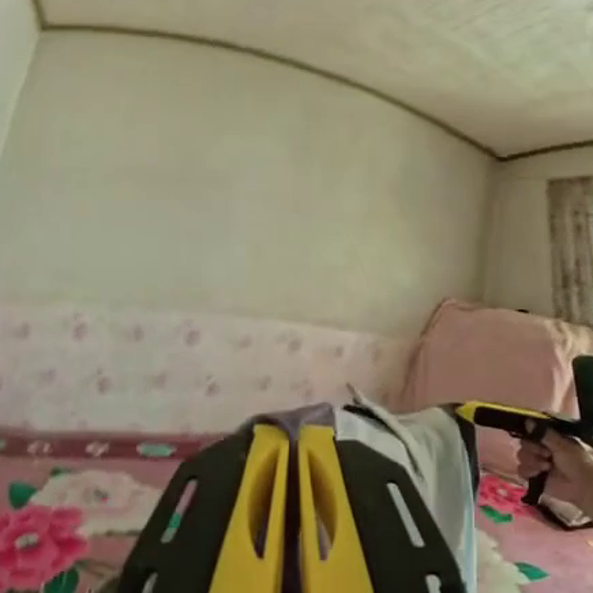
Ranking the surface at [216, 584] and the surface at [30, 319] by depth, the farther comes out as the surface at [30, 319].
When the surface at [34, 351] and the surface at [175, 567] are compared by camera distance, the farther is the surface at [34, 351].
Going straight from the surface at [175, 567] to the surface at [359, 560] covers 39 mm.
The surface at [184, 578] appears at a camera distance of 58 mm.
